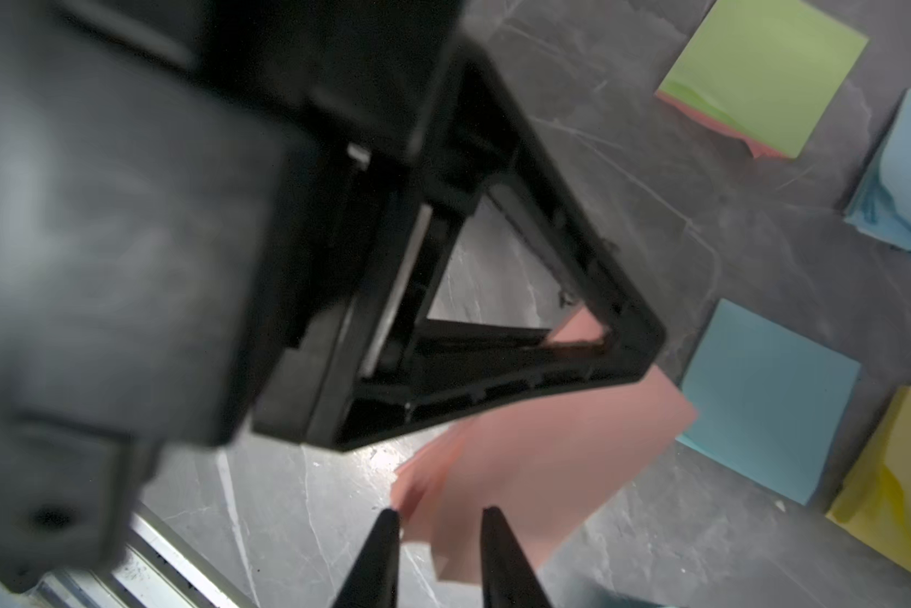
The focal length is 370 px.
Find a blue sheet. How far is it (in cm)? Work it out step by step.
Pixel: (768, 386)
Edge pixels: (732, 469), (796, 334)
Apparent size = sqrt((796 - 732)^2 + (469 - 334)^2) = 149 px
Actual size ≈ 7.6 cm
Distance from the camera = focal length * actual size / apparent size = 370 * 7.6 / 149 = 18.9 cm
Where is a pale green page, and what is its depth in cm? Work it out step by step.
Pixel: (764, 64)
Edge pixels: (699, 28), (830, 102)
Apparent size = sqrt((830 - 699)^2 + (102 - 28)^2) = 150 px
Actual size ≈ 7.6 cm
Distance from the camera = focal length * actual size / apparent size = 370 * 7.6 / 150 = 18.7 cm
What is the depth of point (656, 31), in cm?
20.7
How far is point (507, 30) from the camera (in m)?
0.215
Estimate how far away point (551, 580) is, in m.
0.209
